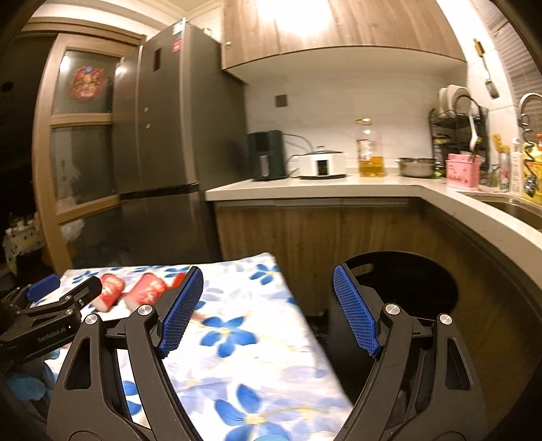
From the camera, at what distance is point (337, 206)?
81.7cm

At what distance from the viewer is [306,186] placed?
0.83 m

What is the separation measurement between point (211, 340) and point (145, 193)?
992mm

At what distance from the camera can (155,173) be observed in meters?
0.93

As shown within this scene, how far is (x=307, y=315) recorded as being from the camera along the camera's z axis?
3.327 feet

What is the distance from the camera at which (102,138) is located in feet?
3.37

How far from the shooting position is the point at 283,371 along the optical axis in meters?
0.22

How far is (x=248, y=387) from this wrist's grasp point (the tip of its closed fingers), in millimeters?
190

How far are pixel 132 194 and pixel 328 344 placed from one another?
125.6 cm

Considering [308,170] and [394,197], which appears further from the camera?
[308,170]

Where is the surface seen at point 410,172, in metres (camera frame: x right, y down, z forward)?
(0.796, -0.240, 0.940)

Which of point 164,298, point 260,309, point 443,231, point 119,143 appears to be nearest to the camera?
point 164,298

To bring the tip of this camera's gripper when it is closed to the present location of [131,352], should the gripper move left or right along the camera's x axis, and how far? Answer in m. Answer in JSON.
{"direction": "left", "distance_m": 0.050}

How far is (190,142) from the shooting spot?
87.1 cm

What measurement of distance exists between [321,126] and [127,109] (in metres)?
1.26

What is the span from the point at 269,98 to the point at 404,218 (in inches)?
46.29

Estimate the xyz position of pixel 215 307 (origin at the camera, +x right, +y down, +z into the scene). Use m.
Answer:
(-0.103, 0.180, 0.367)

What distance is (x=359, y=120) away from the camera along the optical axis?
0.98 m

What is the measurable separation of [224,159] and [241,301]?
3.024ft

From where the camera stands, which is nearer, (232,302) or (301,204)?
(232,302)

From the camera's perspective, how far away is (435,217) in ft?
1.81

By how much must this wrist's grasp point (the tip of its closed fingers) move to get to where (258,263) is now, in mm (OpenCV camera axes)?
(-27, 95, 432)

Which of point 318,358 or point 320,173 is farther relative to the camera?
point 320,173

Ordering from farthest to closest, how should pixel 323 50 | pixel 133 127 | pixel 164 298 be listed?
1. pixel 133 127
2. pixel 323 50
3. pixel 164 298

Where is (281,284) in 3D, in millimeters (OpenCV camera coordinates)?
(30, 156, 455)

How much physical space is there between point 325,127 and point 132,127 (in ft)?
3.94

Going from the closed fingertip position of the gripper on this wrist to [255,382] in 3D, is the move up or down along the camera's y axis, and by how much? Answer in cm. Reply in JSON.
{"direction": "down", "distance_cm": 17.6}
